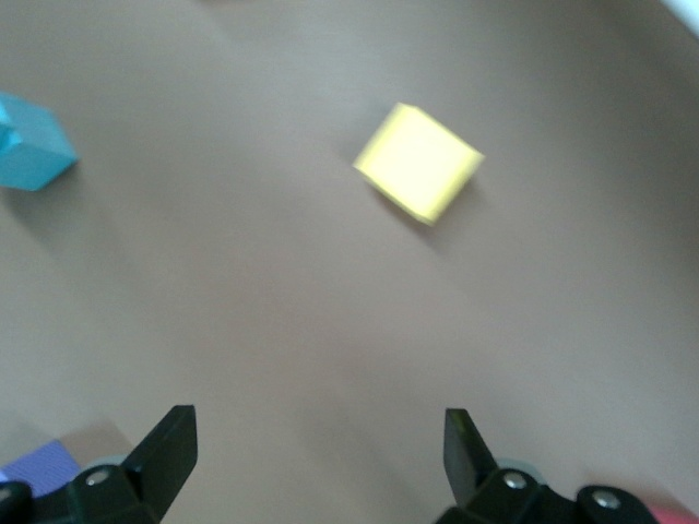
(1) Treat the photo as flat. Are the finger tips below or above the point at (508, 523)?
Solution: The finger tips appear above the point at (508, 523) in the photo.
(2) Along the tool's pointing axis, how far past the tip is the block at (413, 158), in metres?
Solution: Looks like 0.157 m.
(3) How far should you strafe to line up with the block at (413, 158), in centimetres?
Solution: For the block at (413, 158): 5.7 cm right.
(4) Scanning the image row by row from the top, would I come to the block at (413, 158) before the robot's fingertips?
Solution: Yes.
